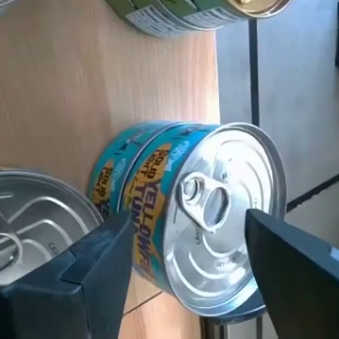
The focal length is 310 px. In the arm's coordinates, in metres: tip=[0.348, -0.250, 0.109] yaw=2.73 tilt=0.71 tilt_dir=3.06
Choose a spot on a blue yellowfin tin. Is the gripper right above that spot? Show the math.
Blue yellowfin tin: at (182, 226)
Where the gripper would land: (177, 214)
Error right in the picture ≈ 0.004 m
Error up in the picture ≈ -0.006 m
Picture right, in the arm's axes = (cos(yaw), sin(yaw)) = (cos(2.73), sin(2.73)) = (-0.916, 0.400)
Picture up, in the arm's axes = (-sin(yaw), cos(yaw)) = (-0.400, -0.916)
Move = error right × picture right + error up × picture up = 0.004 × (-0.916, 0.400) + (-0.006) × (-0.400, -0.916) = (-0.001, 0.007) m
Target = tip + move = (0.348, -0.250) + (-0.001, 0.007) = (0.347, -0.243) m
Length of the move = √((-0.001)² + 0.007²) = 0.007 m
Lined up (within 0.02 m)? 0.007 < 0.02, so yes
